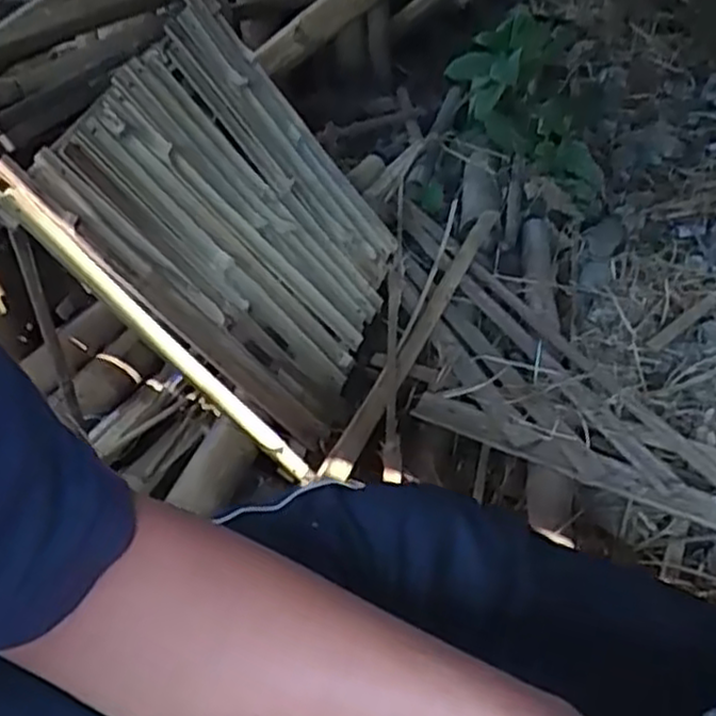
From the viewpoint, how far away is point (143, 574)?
0.37 m

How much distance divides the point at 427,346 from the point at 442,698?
2.659ft

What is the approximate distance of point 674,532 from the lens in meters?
0.92

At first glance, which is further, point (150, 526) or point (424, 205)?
point (424, 205)

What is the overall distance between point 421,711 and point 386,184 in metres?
1.15

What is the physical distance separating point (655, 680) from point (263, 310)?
26.85 inches

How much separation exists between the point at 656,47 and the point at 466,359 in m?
1.36

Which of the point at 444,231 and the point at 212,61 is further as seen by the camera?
the point at 444,231

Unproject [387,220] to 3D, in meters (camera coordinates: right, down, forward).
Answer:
(0.049, -0.231, 1.304)

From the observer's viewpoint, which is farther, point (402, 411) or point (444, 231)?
point (444, 231)

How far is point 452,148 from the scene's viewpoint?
156.5 centimetres

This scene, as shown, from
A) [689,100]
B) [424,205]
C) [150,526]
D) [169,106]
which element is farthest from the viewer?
[689,100]

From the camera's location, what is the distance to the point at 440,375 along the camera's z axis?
1.10 meters

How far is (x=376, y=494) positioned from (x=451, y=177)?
1.18 m

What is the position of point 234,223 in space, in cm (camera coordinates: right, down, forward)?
(-16.1, -17.7, 101.7)

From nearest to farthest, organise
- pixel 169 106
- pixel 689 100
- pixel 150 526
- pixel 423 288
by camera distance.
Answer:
1. pixel 150 526
2. pixel 169 106
3. pixel 423 288
4. pixel 689 100

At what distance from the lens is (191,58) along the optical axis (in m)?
1.00

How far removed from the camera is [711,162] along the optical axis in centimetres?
152.5

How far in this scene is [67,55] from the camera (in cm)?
129.5

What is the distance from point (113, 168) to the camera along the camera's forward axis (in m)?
0.88

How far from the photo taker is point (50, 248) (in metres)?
0.81

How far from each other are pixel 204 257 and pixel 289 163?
0.764 feet

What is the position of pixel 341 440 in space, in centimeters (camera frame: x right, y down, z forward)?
(-2.3, 11.2, 106.1)
